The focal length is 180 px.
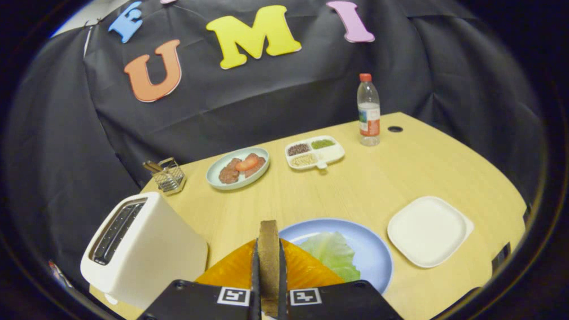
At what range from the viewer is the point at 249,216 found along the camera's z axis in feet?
1.180

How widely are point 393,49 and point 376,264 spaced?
100.1 cm

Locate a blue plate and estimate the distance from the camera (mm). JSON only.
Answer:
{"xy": [376, 253], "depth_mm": 204}

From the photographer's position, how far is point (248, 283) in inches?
2.86

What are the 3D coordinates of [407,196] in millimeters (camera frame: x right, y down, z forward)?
(253, 84, 301)

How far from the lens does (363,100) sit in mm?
433

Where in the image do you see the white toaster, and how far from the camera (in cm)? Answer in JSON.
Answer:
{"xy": [147, 248], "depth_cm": 13.8}

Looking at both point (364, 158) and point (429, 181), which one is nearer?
point (429, 181)

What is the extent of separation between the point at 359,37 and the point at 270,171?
0.801m

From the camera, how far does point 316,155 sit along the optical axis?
50.6cm

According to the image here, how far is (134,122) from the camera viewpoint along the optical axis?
0.655 metres

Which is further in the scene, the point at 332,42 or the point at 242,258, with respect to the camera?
the point at 332,42

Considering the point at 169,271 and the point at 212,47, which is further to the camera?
the point at 212,47

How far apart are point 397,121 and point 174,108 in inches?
37.98

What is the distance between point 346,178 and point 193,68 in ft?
2.527

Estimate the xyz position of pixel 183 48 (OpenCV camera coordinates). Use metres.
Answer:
(-0.447, -0.583, 0.564)

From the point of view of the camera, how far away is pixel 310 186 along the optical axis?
1.363 feet

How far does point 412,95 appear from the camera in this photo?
0.731 meters

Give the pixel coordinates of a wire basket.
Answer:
(169, 175)

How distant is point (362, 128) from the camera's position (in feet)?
1.603

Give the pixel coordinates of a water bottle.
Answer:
[368, 109]

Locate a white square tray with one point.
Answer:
(429,231)
